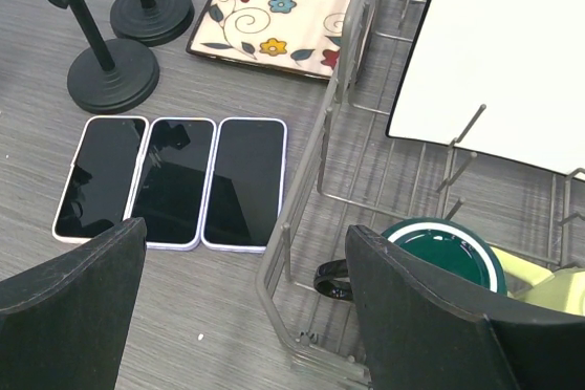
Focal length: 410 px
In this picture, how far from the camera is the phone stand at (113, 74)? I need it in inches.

19 inches

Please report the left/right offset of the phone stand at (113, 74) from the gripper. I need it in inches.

6 inches to the left

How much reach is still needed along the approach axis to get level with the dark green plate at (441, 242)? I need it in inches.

2 inches

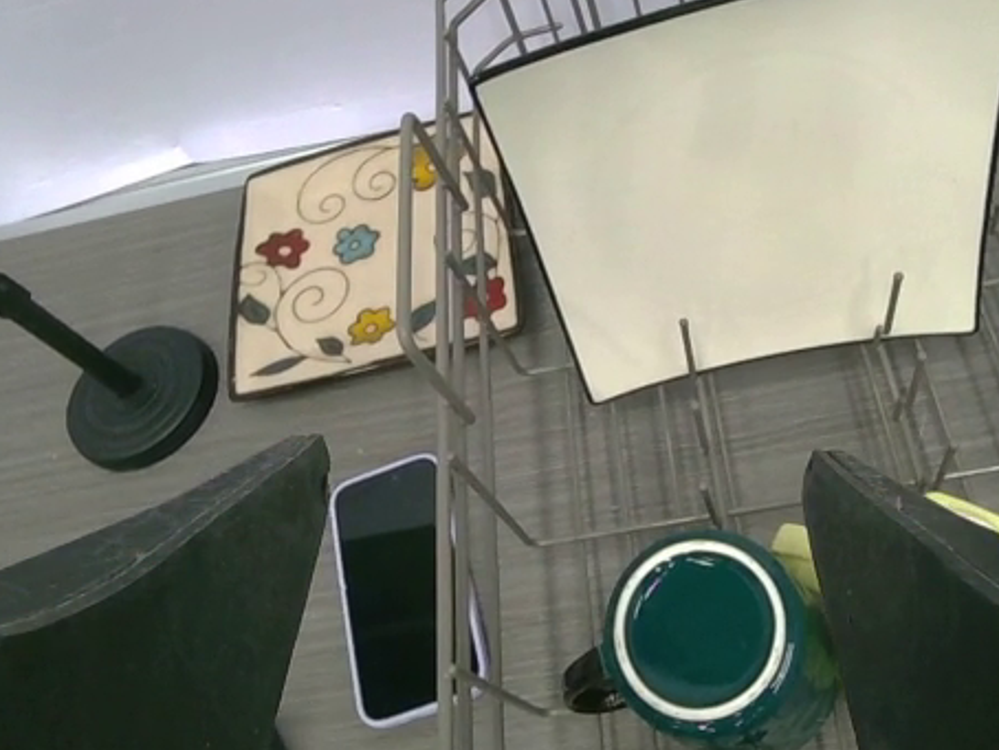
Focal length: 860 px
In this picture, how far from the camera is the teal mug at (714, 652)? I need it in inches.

13 inches

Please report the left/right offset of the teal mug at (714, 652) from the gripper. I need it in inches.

2 inches to the right

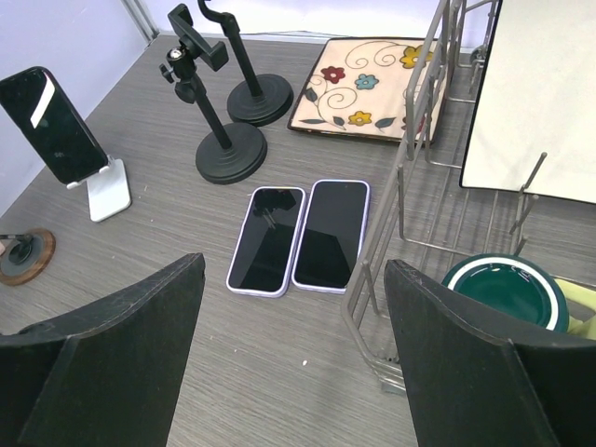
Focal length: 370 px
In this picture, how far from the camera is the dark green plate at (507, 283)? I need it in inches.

10 inches

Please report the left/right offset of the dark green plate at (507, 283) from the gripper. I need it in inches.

6 inches to the right

